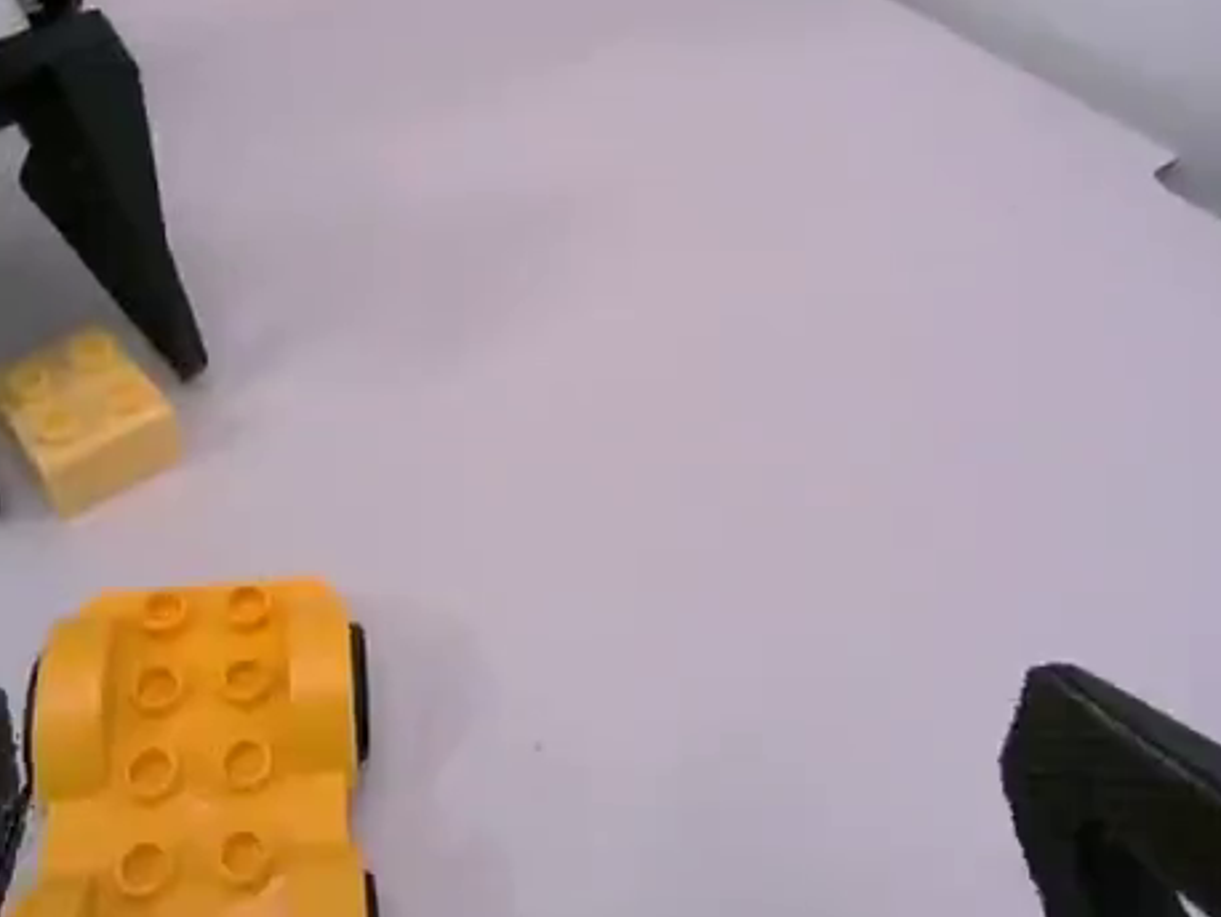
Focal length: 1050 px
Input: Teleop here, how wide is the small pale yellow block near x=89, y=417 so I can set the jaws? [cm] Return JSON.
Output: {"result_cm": 3.2}
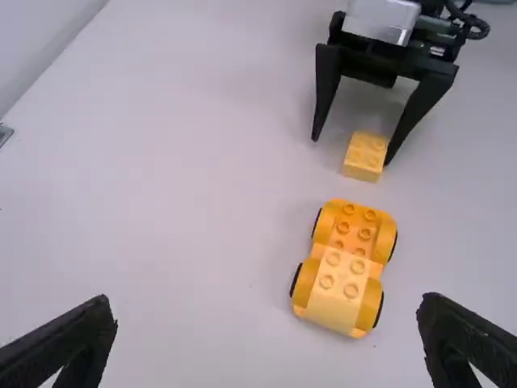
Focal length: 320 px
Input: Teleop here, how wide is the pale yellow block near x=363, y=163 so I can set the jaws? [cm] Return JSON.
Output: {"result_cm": 3.2}
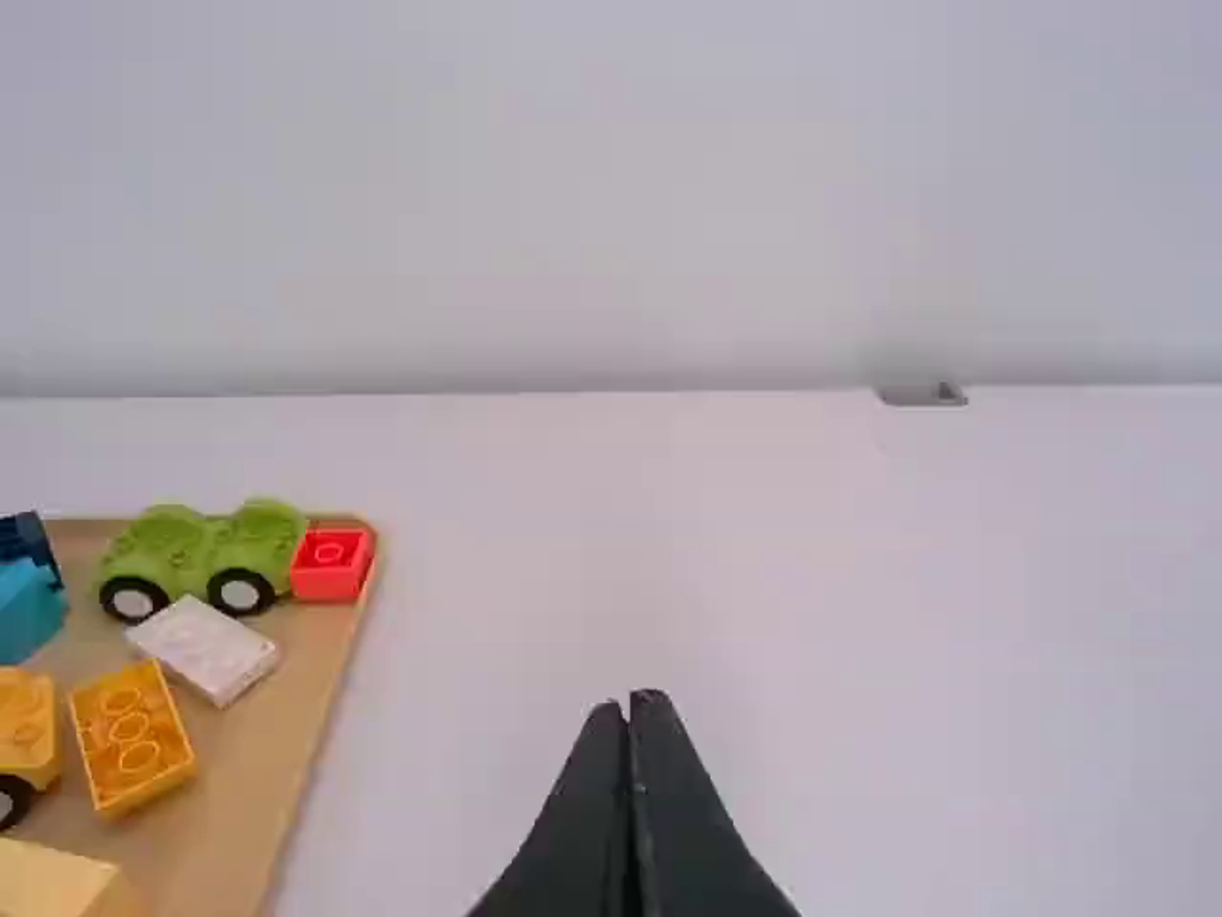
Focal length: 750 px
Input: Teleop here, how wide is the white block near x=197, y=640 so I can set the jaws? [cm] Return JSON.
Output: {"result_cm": 3.2}
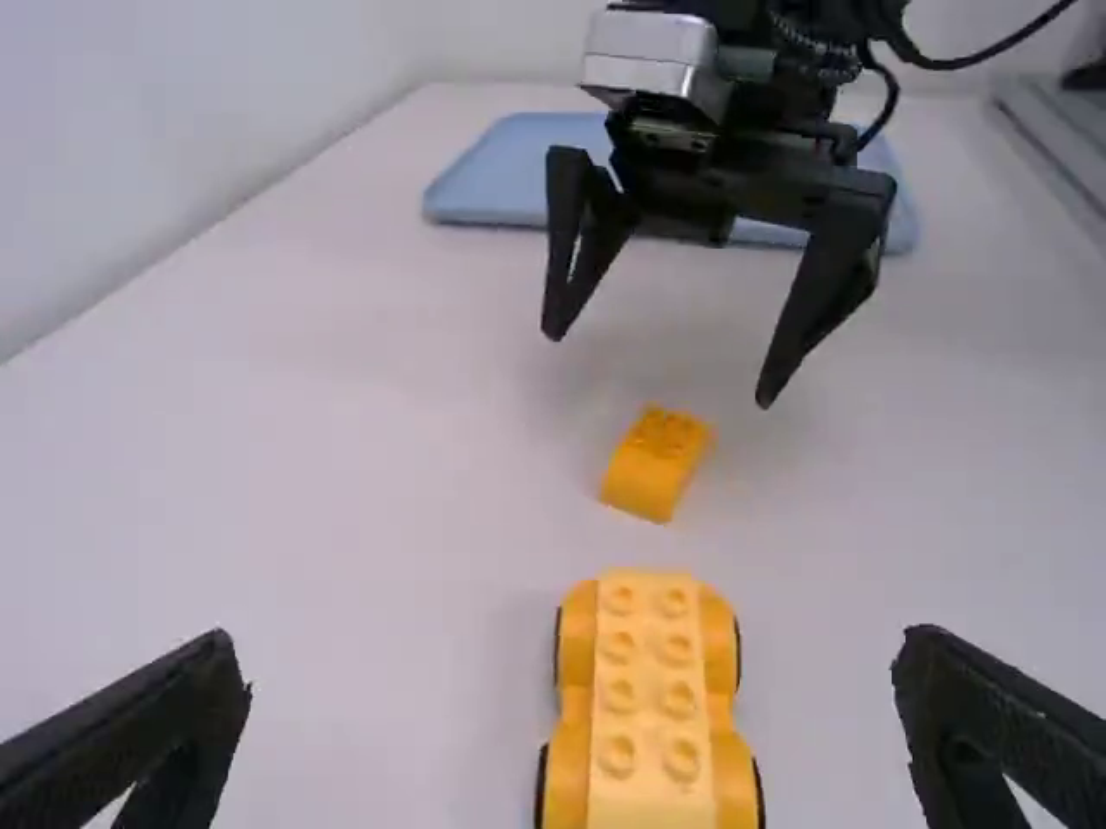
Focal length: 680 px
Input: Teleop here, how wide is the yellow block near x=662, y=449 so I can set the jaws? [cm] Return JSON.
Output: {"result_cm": 3.3}
